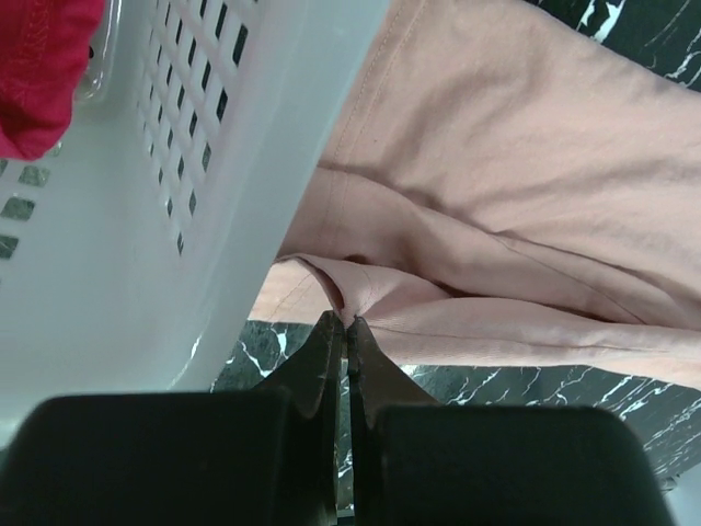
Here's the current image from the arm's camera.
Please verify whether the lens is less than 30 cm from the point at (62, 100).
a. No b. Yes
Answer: b.
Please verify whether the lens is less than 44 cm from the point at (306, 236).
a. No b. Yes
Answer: b.
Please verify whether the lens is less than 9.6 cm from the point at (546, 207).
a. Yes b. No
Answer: b.
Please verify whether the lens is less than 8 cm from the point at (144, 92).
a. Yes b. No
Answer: b.
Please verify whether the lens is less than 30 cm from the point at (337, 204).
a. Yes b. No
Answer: a.
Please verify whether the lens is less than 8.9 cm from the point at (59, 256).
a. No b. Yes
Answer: a.
